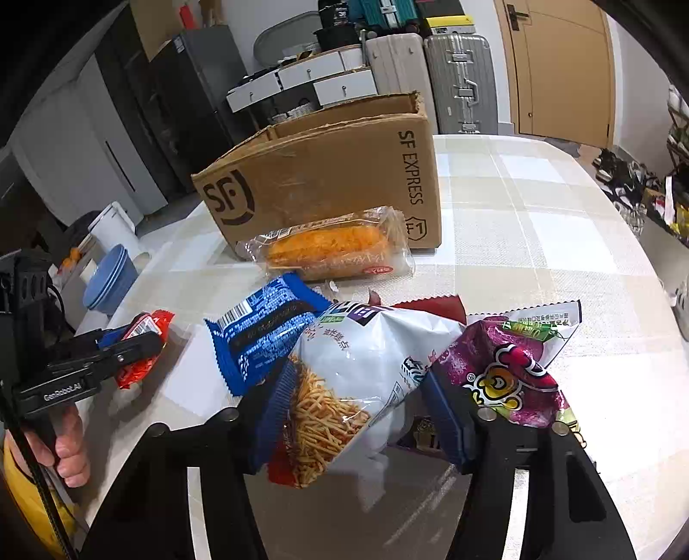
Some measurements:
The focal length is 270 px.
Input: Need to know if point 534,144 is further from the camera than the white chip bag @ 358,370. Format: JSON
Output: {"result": true}
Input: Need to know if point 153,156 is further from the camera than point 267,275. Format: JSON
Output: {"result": true}
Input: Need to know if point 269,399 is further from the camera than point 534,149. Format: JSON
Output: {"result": false}
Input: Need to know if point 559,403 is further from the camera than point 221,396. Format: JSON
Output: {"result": false}
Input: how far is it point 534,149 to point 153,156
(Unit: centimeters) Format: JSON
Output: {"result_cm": 317.1}
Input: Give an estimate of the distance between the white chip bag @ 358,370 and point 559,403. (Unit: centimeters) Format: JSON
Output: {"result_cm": 8.3}
